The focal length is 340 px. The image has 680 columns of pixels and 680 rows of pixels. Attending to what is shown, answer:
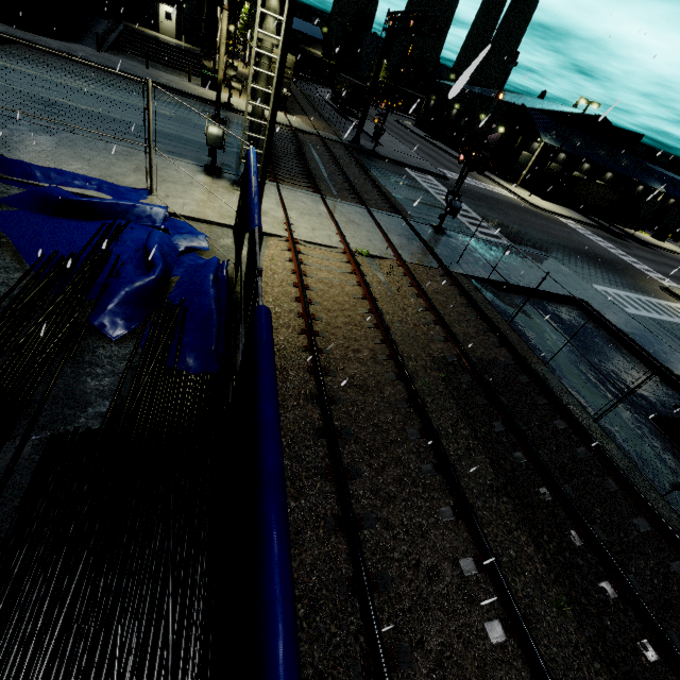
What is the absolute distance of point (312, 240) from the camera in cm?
1206

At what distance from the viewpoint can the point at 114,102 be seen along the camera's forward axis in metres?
18.1

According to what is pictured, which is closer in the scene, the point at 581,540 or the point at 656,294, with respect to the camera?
the point at 581,540

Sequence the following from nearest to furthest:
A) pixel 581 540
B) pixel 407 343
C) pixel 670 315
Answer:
1. pixel 581 540
2. pixel 407 343
3. pixel 670 315

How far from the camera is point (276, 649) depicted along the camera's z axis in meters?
1.42

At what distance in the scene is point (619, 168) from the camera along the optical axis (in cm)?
4541

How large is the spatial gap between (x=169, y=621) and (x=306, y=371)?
4.28 meters

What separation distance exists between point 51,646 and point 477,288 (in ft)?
46.7

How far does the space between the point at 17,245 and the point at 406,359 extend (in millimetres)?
9018

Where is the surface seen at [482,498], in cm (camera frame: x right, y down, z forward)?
(254, 282, 604)

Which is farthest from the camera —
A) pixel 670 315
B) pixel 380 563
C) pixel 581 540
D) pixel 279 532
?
pixel 670 315

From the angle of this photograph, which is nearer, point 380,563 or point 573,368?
point 380,563

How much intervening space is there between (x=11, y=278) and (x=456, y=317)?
11135 mm

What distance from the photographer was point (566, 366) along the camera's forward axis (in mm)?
11758

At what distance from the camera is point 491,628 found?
14.8 feet

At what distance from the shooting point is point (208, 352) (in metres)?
6.57

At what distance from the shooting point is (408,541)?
5.05 metres

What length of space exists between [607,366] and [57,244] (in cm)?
1767

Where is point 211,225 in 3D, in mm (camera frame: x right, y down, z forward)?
(-4098, -3656, 10883)

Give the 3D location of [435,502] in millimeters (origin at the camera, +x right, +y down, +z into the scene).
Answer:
(1589, 2707, 5680)

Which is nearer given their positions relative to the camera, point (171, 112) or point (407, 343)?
point (407, 343)

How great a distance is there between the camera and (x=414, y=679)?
388cm

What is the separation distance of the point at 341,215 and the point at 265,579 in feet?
49.2
